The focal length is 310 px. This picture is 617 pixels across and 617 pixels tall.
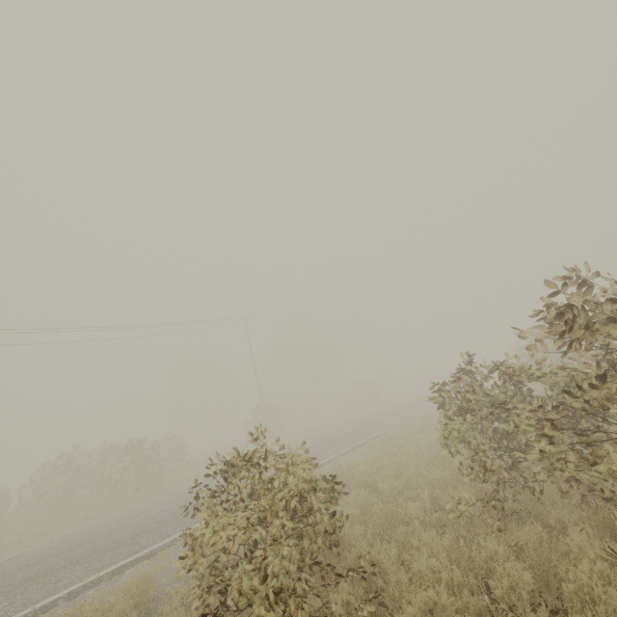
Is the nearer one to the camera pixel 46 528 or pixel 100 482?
pixel 46 528

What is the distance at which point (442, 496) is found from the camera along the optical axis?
7.03 m

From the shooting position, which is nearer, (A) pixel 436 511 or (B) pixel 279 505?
(B) pixel 279 505

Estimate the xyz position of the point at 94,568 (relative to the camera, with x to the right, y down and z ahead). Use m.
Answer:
(-5.36, 6.52, 7.74)

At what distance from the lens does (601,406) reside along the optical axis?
3.44 metres

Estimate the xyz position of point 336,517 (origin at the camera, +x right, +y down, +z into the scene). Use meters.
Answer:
(0.38, 2.80, 4.14)

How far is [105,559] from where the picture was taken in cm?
812

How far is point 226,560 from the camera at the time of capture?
165 inches

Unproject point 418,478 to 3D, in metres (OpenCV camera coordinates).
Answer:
(2.72, 4.19, 7.59)

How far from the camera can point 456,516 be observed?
528 centimetres

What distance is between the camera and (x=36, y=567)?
8703 millimetres

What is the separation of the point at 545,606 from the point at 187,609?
5089 mm

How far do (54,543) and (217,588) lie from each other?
40.2 feet

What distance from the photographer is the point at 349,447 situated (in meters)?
15.2

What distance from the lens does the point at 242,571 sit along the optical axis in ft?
11.8

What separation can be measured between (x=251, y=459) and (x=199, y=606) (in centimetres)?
209

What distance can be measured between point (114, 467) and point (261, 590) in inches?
797

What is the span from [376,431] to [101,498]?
55.1ft

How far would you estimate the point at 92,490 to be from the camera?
19.6 metres

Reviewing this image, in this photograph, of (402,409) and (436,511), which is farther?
(402,409)

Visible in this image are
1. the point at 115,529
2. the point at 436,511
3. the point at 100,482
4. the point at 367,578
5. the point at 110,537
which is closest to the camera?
the point at 367,578

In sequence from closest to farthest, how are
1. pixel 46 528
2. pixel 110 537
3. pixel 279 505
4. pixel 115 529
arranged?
pixel 279 505, pixel 110 537, pixel 115 529, pixel 46 528
